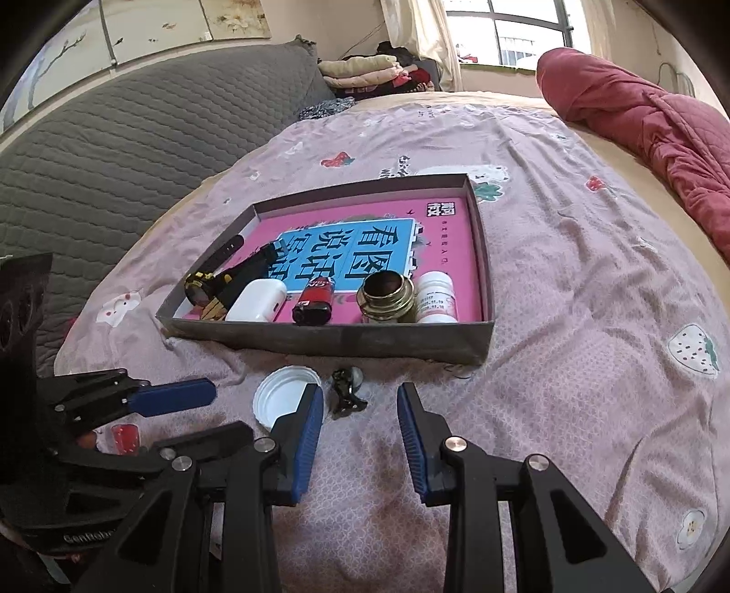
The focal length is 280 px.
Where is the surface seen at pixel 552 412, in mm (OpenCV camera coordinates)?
(105, 52, 123)

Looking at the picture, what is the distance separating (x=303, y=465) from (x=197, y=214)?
0.591m

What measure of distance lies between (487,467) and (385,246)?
221mm

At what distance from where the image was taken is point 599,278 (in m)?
0.175

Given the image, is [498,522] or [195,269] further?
[195,269]

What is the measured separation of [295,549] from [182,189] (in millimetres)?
930

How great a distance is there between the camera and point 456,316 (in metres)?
0.155

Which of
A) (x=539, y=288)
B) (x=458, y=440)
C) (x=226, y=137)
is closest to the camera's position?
(x=458, y=440)

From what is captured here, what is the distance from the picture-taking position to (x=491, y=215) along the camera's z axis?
0.267 metres

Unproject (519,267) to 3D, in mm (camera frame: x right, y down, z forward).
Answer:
(129, -42, 201)

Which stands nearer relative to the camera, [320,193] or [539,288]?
[539,288]

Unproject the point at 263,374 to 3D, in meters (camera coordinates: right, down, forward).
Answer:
(-0.075, 0.042, 0.203)

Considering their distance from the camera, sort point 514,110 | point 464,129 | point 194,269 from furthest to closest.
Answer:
1. point 514,110
2. point 464,129
3. point 194,269

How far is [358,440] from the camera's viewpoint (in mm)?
153

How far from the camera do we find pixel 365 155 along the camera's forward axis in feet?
1.602

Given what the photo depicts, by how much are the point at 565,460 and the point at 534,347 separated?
0.247 ft

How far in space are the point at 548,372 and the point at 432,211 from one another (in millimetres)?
209

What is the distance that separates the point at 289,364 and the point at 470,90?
113.00 inches

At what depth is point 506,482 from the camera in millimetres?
63

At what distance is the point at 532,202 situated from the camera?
0.274 metres

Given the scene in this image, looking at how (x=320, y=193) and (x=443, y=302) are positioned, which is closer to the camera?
(x=443, y=302)

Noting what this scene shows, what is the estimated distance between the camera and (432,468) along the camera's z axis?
7.2cm

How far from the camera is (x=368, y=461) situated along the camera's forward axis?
14.3cm
